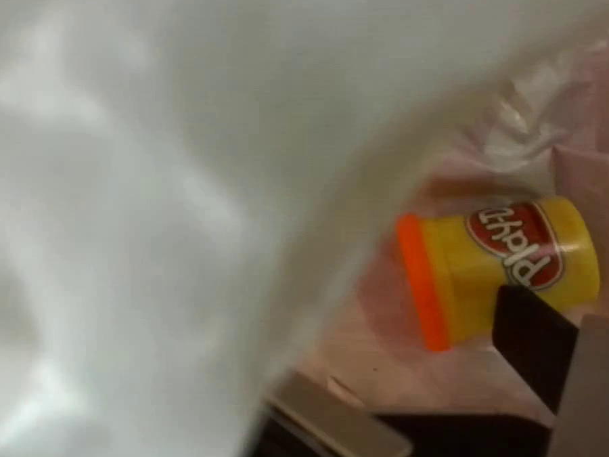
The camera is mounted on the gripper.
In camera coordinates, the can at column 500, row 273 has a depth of 14.4 centimeters.
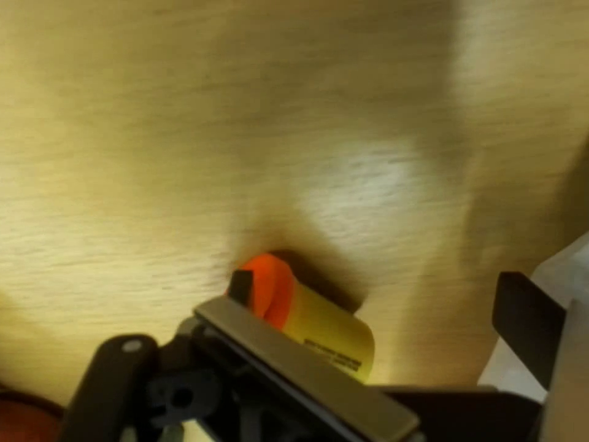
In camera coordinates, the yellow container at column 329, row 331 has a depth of 17.6 centimeters.
